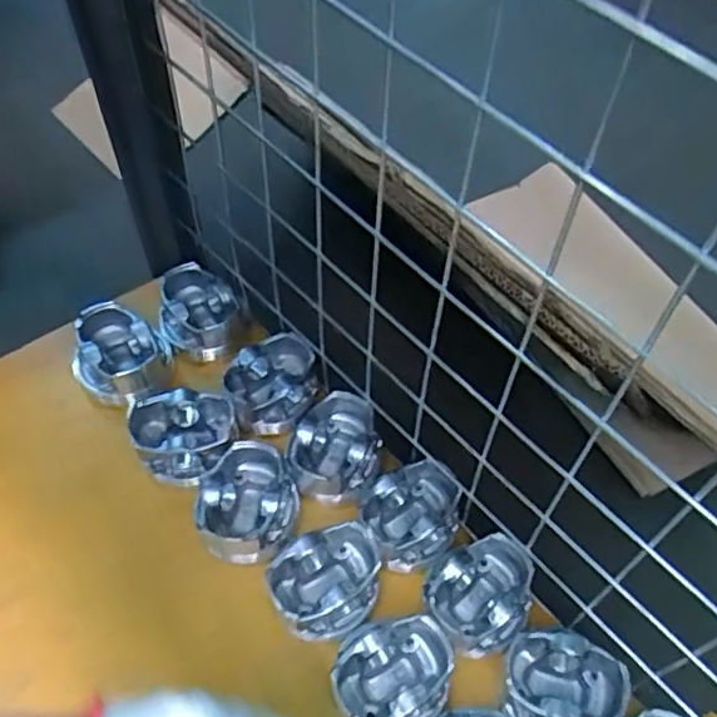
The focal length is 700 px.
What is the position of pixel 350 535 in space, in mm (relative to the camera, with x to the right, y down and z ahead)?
(-6, 134, 527)

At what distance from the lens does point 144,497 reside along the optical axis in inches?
23.45

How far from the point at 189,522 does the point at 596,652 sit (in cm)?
33.4

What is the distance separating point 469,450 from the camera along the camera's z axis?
477 millimetres

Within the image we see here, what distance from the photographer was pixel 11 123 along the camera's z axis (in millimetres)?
1196

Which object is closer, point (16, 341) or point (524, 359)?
point (524, 359)

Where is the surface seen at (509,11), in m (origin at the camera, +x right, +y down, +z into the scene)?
(0.058, -0.131, 0.268)

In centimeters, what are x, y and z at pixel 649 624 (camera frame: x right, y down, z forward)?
(18.2, 16.6, 42.0)

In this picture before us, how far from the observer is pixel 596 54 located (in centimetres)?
24.8

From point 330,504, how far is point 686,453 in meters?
0.329

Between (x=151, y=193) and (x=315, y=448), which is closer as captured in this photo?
(x=315, y=448)

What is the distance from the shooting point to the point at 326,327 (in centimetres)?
55.8

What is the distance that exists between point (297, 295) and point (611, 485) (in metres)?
0.294

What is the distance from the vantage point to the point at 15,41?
117.4 cm

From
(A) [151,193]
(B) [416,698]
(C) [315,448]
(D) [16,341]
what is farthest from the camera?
(D) [16,341]

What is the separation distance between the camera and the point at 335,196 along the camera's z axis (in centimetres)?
44.0

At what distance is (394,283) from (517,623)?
0.264 m

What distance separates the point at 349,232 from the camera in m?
0.449

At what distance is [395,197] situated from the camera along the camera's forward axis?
0.390 m

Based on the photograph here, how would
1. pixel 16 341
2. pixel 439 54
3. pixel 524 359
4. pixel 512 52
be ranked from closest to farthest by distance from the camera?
1. pixel 512 52
2. pixel 439 54
3. pixel 524 359
4. pixel 16 341

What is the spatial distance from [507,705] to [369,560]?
0.138m

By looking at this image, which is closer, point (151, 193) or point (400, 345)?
point (400, 345)

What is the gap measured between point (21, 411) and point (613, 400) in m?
0.525
